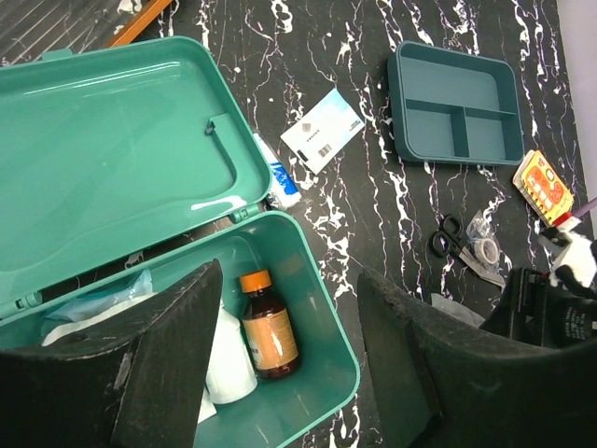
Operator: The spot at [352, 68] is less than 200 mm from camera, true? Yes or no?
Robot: no
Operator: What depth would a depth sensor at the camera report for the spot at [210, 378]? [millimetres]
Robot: 321
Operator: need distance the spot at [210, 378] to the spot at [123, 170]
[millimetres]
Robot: 190
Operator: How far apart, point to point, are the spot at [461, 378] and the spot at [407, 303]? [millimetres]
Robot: 42
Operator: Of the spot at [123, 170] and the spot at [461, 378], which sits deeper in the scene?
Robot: spot at [123, 170]
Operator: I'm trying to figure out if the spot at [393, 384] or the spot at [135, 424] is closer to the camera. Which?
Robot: spot at [135, 424]
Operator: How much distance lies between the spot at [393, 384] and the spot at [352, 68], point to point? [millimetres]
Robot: 441
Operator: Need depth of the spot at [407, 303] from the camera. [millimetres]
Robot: 99
